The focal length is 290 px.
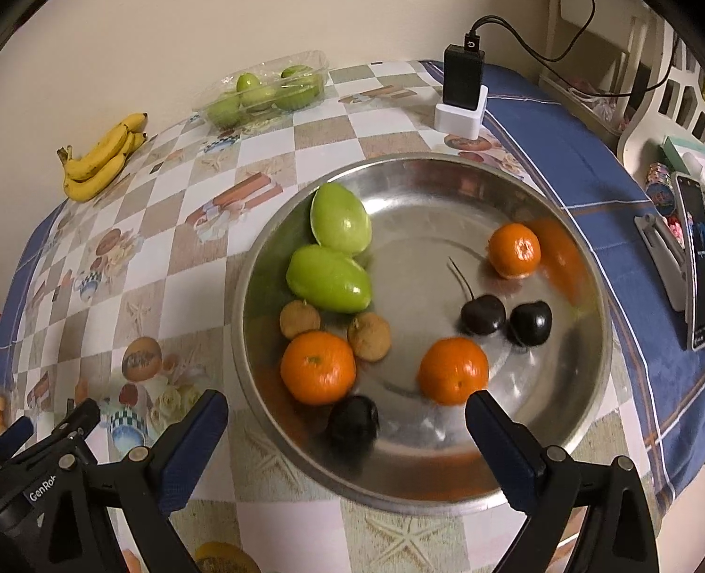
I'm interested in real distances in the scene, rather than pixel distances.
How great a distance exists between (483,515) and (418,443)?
62 mm

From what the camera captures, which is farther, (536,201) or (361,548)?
(536,201)

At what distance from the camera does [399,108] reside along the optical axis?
30.5 centimetres

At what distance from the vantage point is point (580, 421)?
0.336 ft

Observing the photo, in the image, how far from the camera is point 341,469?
0.391 ft

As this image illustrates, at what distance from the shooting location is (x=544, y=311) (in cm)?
14.4

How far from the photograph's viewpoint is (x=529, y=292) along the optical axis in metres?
0.174

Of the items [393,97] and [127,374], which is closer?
[127,374]

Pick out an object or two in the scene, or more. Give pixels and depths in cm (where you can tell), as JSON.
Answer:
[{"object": "white block", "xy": [457, 123], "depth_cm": 25.5}, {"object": "steel bowl", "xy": [582, 364], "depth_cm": 13.0}, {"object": "stand", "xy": [697, 260]}]

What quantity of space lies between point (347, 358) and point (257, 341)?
0.054 m

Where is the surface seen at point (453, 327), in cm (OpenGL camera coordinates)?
(6.4, -2.5, -17.2)

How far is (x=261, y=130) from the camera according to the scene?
0.318 meters

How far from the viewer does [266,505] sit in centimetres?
12.9

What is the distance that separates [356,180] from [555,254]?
0.157 metres

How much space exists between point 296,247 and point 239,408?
0.115 m

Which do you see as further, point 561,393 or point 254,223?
point 254,223

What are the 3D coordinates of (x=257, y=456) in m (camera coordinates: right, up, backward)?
(-0.058, -0.102, -0.146)

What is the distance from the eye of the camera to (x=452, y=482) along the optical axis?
114mm
